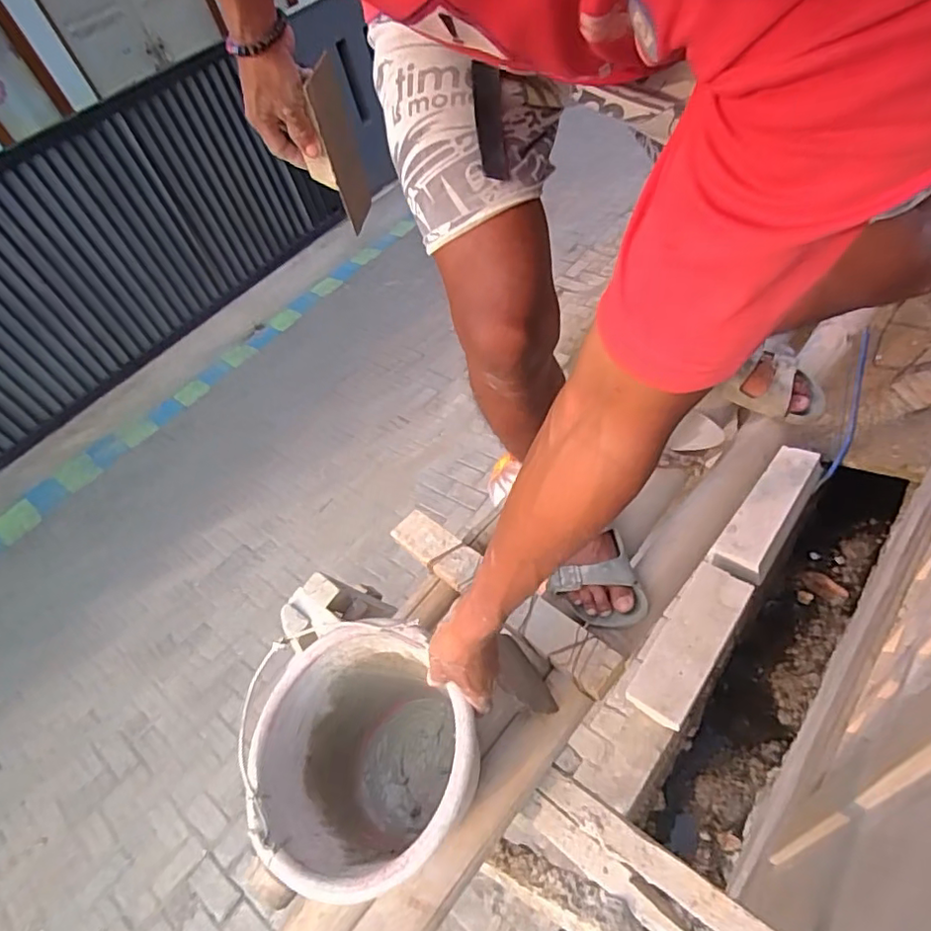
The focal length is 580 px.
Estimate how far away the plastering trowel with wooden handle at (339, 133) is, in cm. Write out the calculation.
Opposite edges: (309, 70), (358, 236)
True size: about 18.5 cm
Apparent size = sqrt((358 - 309)^2 + (236 - 70)^2) = 173 px
Distance from the camera = focal length * true size / apparent size = 580 * 18.5 / 173 = 62.0 cm
